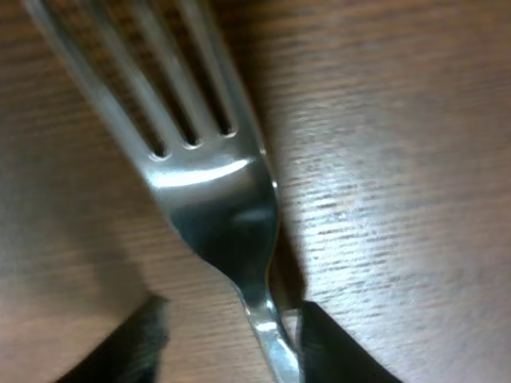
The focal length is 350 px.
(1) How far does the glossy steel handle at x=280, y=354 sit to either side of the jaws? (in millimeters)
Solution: My estimate is 16 mm to the right.
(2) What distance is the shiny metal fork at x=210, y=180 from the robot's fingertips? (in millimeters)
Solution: 43 mm, roughly.
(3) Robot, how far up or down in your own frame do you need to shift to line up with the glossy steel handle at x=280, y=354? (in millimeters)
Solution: I'd say 16 mm down.
